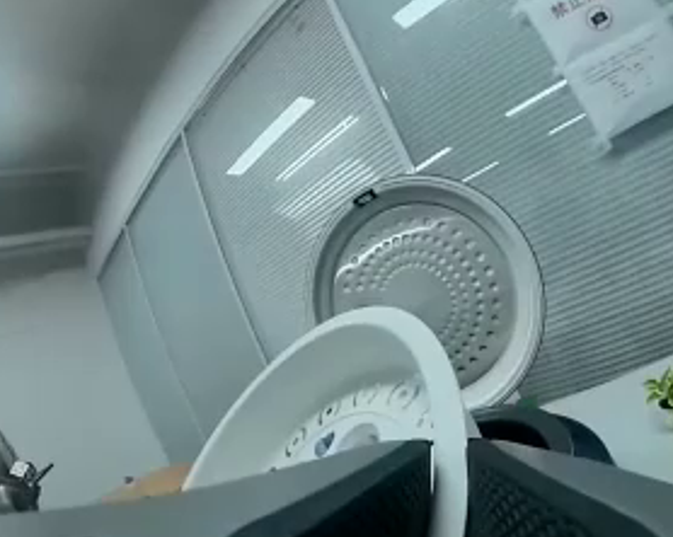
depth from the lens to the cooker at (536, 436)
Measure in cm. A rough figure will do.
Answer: Its depth is about 24 centimetres.
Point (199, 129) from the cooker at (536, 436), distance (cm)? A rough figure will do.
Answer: They're about 201 centimetres apart.
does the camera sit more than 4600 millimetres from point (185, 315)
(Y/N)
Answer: N
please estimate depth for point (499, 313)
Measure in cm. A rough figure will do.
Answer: 33 centimetres or so.
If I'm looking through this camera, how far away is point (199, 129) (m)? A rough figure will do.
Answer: Its depth is about 1.85 metres.
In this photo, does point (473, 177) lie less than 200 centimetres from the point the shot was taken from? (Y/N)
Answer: Y
